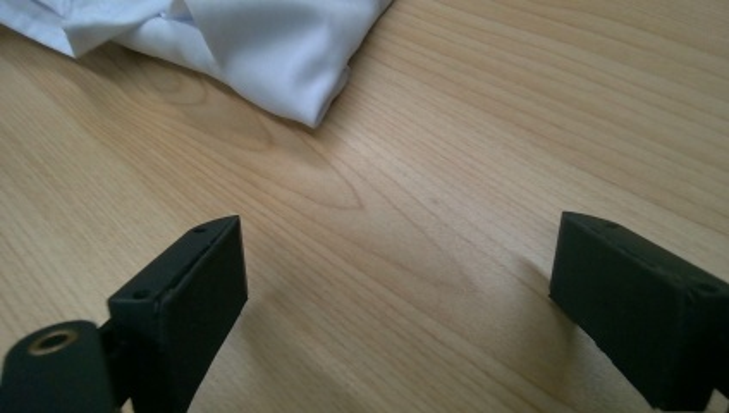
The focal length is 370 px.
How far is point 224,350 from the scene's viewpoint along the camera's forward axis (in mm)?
97

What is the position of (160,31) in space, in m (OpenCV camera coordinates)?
(-0.071, -0.062, 0.130)

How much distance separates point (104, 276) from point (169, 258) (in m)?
0.056

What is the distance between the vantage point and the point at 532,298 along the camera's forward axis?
9.9cm

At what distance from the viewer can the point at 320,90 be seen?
0.396 ft

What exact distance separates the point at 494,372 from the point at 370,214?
0.176 feet

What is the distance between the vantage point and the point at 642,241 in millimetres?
72

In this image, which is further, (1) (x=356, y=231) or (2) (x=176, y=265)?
(1) (x=356, y=231)

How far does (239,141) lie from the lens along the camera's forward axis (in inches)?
5.10

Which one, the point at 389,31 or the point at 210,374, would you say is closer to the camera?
the point at 210,374

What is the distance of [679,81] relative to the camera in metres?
0.131

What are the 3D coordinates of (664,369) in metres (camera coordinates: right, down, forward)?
(0.050, 0.027, 0.061)

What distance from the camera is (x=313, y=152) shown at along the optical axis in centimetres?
12.6

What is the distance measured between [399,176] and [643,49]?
109mm

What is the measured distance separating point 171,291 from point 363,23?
0.118m

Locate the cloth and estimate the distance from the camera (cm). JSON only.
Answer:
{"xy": [239, 43], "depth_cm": 11.5}

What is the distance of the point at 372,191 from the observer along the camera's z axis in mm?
117

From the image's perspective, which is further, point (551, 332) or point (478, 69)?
point (478, 69)
